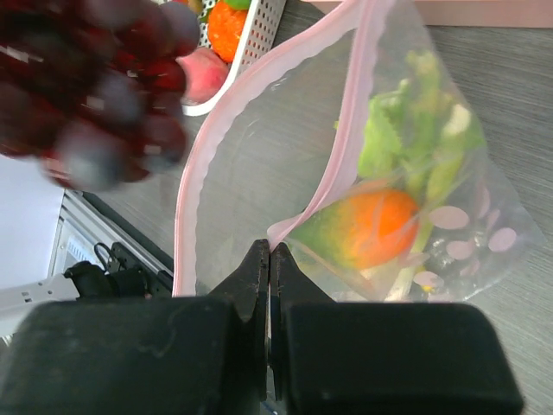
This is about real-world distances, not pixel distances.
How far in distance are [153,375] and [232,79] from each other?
15.77 inches

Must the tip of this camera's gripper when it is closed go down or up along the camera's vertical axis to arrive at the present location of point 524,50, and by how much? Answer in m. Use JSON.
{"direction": "up", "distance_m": 0.168}

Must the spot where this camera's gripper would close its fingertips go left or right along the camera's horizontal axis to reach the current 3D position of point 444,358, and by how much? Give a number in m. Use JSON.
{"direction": "right", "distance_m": 0.018}

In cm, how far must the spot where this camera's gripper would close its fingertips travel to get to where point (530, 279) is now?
31.6

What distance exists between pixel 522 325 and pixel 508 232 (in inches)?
3.72

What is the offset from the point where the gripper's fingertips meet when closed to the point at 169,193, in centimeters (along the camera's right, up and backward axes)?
(-18.4, 4.2, -43.7)

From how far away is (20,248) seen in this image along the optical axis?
0.74 m

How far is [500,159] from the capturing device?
0.34 meters

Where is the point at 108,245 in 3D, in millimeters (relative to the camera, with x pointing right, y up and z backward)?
(-347, -79, -689)

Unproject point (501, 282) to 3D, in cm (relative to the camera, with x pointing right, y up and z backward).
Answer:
(23.0, -7.7, -34.4)

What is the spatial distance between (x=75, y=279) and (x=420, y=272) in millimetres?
486

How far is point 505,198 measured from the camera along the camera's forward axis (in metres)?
0.34

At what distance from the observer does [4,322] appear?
0.41 meters

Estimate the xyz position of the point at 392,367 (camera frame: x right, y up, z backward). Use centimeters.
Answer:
(1.1, -1.5, -3.1)

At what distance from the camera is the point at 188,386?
31 millimetres

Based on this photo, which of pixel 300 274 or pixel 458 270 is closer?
pixel 300 274

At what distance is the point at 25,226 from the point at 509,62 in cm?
89.5

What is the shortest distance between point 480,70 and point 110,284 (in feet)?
1.95

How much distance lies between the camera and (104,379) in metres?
0.03

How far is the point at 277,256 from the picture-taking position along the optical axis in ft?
0.39

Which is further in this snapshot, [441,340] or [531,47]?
[531,47]

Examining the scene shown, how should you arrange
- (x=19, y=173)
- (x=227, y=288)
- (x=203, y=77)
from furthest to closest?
(x=19, y=173) > (x=203, y=77) > (x=227, y=288)

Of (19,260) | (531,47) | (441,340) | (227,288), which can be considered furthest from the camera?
(19,260)

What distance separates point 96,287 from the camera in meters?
0.52

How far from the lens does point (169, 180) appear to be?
1.916ft

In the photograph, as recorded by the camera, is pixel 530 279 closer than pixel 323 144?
Yes

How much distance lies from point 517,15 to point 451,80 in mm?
73
